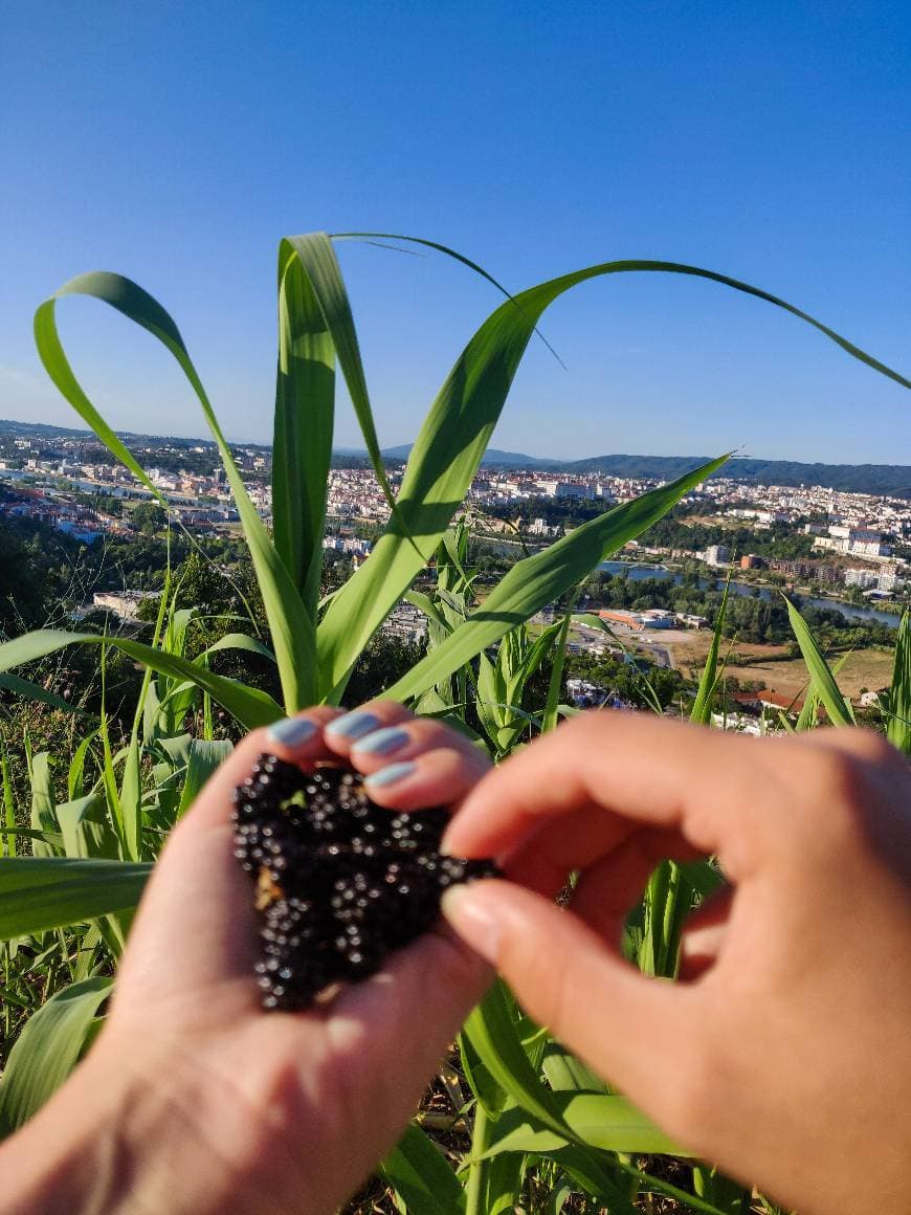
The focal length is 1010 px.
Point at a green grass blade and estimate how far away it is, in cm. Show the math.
Location: (254, 530)
Endpoints: (72, 279), (312, 698)
Size in the image = sqrt((312 - 72)^2 + (698 - 279)^2) = 483 px
Physical size: about 28.0 cm
Depth = focal length * physical size / size in the image = 1010 * 28.0 / 483 = 58.6 cm
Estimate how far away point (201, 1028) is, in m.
0.49
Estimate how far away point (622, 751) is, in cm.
43.0
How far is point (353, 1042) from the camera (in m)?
0.49
